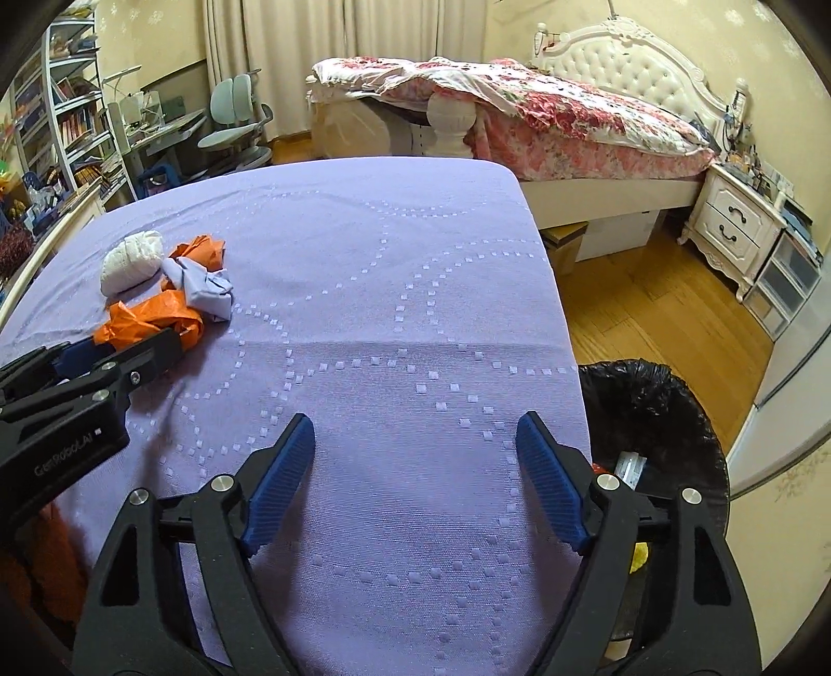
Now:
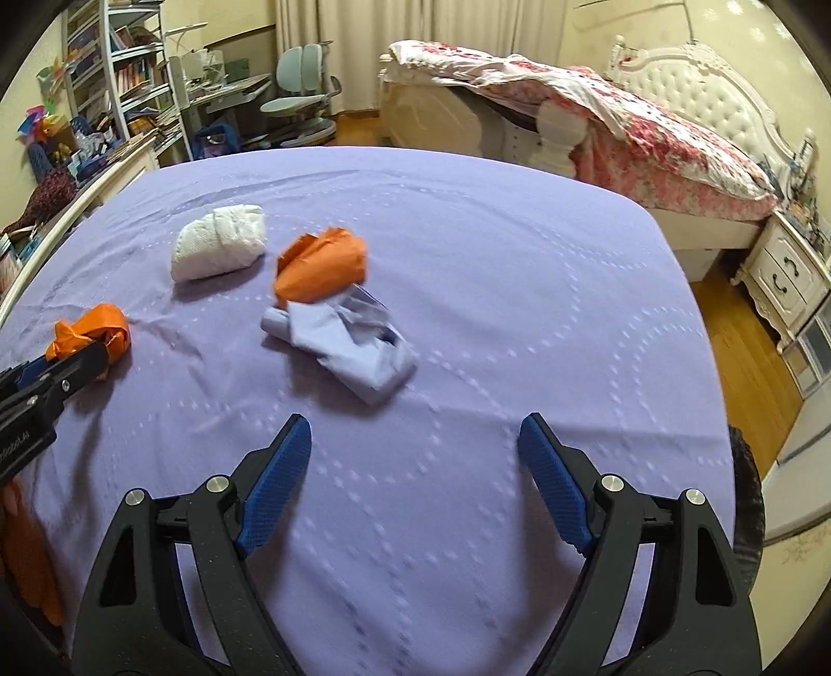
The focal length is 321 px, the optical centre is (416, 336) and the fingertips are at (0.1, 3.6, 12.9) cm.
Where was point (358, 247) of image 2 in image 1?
[213, 246]
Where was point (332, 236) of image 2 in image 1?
[198, 242]
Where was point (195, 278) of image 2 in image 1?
[118, 291]
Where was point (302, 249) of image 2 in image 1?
[178, 255]
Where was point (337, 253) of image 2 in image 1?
[199, 253]
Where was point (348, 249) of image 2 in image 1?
[207, 249]
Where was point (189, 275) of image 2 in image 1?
[114, 290]
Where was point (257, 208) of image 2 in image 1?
[154, 233]
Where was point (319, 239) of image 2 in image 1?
[189, 246]
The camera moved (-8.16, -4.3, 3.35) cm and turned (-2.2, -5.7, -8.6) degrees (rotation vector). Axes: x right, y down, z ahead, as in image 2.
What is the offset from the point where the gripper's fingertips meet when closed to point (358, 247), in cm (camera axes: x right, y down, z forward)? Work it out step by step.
In image 1: (213, 246)
Lens distortion: too large to triangulate
Depth by eye: about 16.5 cm
Right of the camera: about -3.1 cm
Down from the camera: about -4.7 cm
From the fingertips = (right, down, depth) - fingertips = (-3.1, -4.7, 16.5) - (0.1, 3.6, 12.9) = (-3.2, -8.3, 3.6) cm
Is that point where the fingertips would close? no
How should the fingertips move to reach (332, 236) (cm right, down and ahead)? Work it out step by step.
In image 1: (198, 242)
Lens distortion: too large to triangulate
Depth by eye: about 16.5 cm
Right of the camera: about -4.6 cm
Down from the camera: about -5.4 cm
From the fingertips = (right, down, depth) - fingertips = (-4.6, -5.4, 16.5) - (0.1, 3.6, 12.9) = (-4.7, -9.0, 3.6) cm
Is that point where the fingertips would close? no
